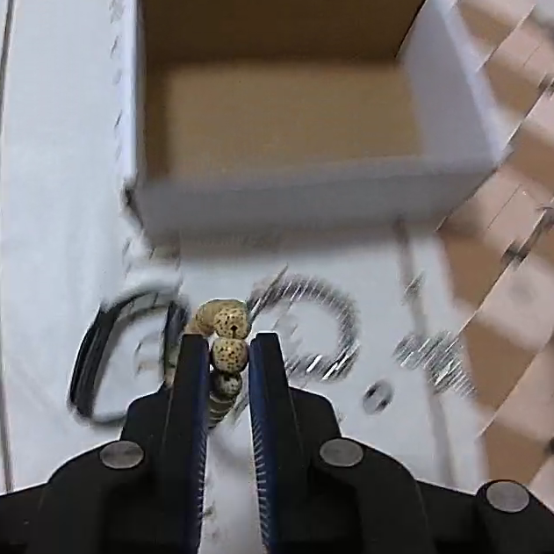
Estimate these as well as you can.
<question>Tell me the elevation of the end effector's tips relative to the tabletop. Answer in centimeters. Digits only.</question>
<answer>13.7</answer>
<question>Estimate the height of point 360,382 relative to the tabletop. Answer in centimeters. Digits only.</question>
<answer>0.0</answer>
